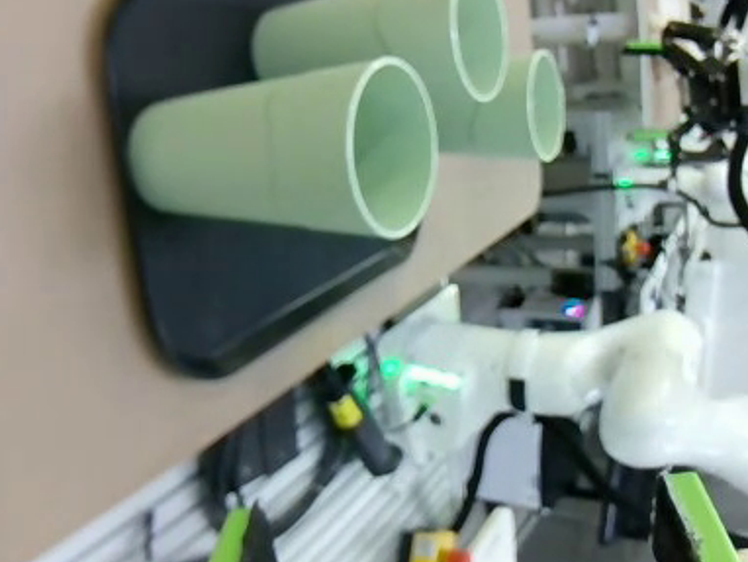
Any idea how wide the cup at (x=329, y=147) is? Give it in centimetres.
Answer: Around 7.1 centimetres, I'd say.
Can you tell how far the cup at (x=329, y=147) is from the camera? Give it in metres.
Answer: Roughly 0.305 metres.
